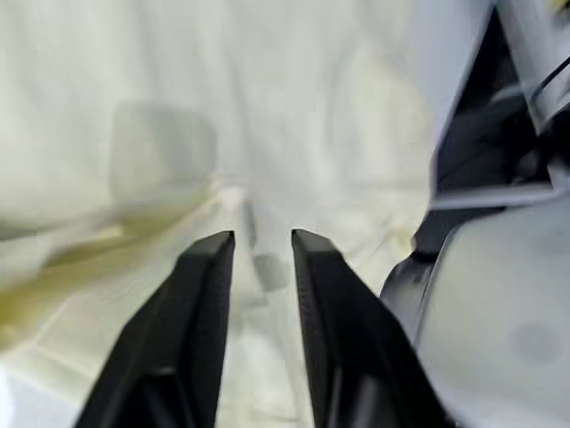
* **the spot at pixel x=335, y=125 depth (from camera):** 206 mm.
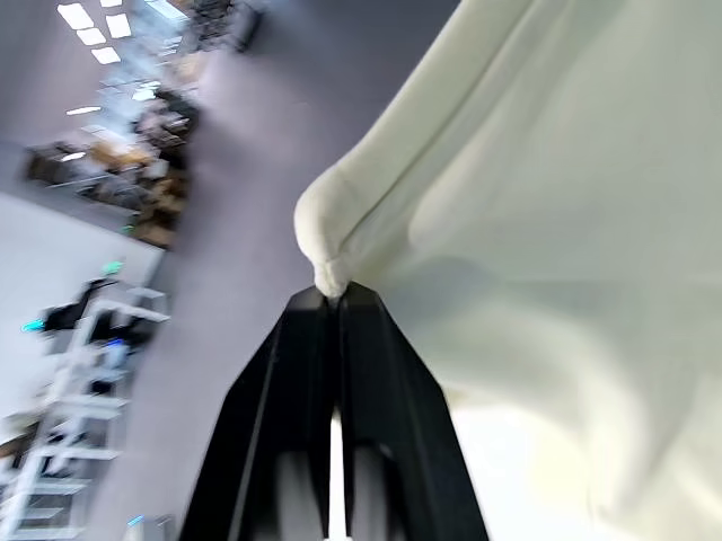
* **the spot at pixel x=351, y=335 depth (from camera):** 69 mm.
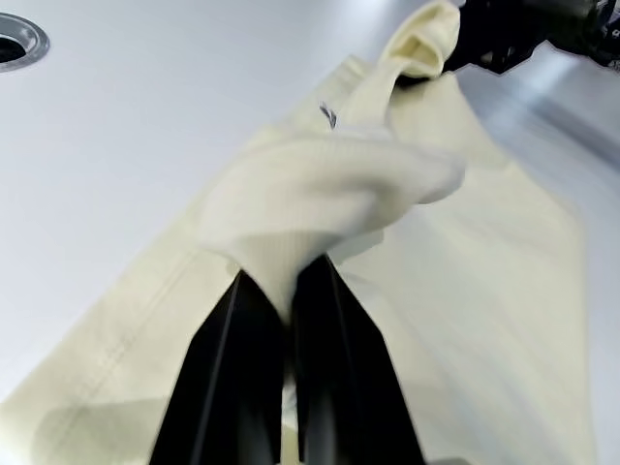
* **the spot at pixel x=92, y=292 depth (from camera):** 116 mm.
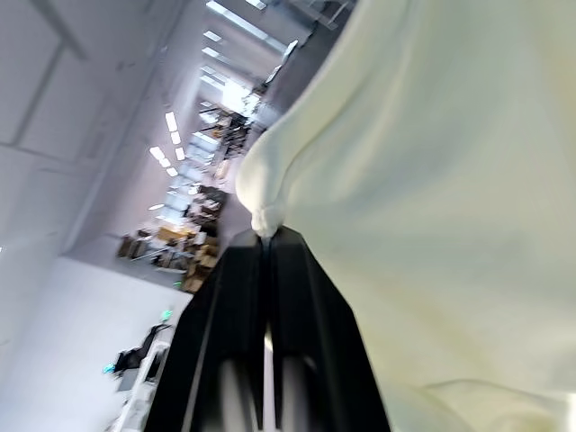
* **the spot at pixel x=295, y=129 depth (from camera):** 93 mm.
